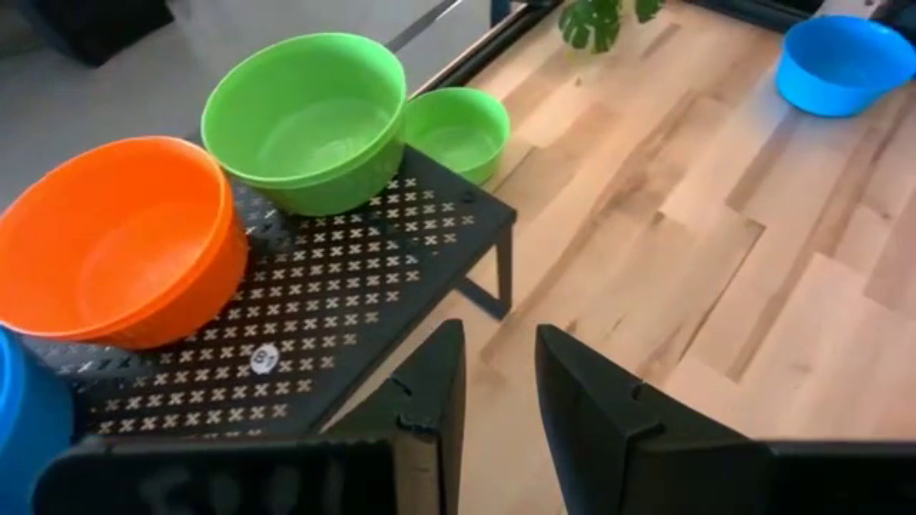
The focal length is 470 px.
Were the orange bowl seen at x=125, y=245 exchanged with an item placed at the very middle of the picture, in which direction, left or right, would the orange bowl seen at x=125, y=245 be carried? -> right
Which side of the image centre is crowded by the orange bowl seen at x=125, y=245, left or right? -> left
